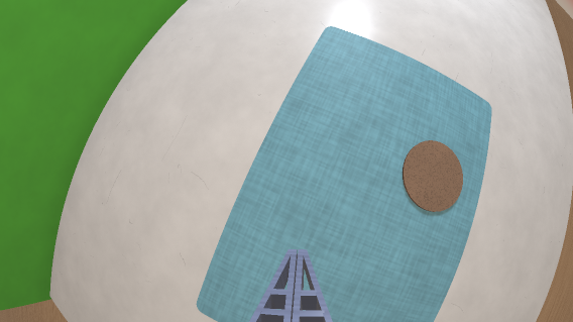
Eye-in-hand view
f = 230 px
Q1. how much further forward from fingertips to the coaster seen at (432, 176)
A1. 15.1 centimetres

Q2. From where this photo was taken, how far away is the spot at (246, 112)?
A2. 28.7 centimetres

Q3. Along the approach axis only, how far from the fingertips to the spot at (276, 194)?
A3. 13.4 centimetres

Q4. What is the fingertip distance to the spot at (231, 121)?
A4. 22.1 centimetres

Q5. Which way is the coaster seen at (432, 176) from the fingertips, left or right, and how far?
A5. right by 15.9 centimetres

